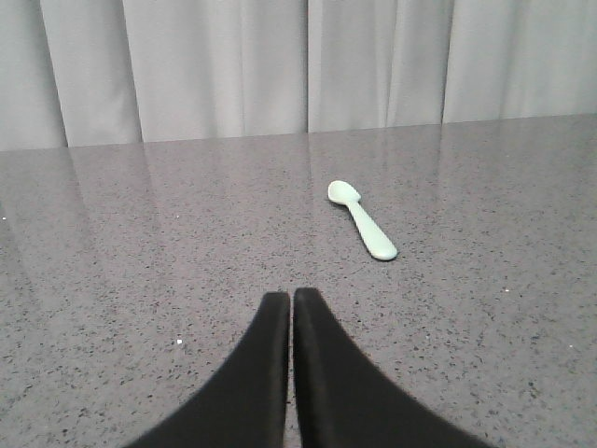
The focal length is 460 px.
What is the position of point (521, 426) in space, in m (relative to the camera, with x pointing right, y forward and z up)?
(0.114, 0.228, -0.106)

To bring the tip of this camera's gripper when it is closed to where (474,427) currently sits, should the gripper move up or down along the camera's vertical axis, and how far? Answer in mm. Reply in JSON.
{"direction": "down", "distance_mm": 77}

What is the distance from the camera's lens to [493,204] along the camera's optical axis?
471 millimetres

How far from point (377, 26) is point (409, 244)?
46.3 cm

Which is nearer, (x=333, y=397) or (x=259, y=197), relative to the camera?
(x=333, y=397)

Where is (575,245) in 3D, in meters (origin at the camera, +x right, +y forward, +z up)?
(0.237, 0.387, -0.033)

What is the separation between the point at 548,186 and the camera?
0.510 metres

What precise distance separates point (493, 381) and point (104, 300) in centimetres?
26.4

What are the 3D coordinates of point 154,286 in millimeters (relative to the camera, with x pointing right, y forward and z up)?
(-102, 361, -62)

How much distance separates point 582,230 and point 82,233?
1.503 ft

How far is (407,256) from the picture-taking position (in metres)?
0.384

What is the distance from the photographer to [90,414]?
0.248m

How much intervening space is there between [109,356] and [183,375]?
0.175 feet

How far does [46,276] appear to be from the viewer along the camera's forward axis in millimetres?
384

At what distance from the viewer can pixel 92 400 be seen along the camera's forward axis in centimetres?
25.8

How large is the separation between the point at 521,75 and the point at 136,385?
0.776m

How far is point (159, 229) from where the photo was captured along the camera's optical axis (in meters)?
0.457

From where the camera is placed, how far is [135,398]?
0.257 metres

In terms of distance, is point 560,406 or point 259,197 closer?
point 560,406

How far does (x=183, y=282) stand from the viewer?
365mm

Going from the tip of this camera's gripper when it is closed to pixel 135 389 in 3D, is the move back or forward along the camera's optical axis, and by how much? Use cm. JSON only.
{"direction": "forward", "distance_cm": 14.2}

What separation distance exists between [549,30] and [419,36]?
0.219m

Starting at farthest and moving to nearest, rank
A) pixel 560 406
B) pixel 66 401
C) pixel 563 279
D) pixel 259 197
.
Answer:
pixel 259 197
pixel 563 279
pixel 66 401
pixel 560 406

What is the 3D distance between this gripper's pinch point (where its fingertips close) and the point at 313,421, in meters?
0.045

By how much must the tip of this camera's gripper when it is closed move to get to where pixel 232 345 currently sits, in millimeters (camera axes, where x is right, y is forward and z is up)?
(-34, 172, -57)

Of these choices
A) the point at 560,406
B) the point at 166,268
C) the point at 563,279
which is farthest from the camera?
the point at 166,268

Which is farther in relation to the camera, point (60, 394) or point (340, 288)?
point (340, 288)
